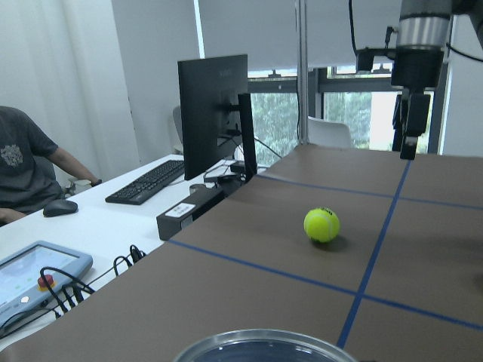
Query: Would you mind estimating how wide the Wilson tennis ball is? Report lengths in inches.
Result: 2.8
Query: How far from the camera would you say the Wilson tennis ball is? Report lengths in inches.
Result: 28.0
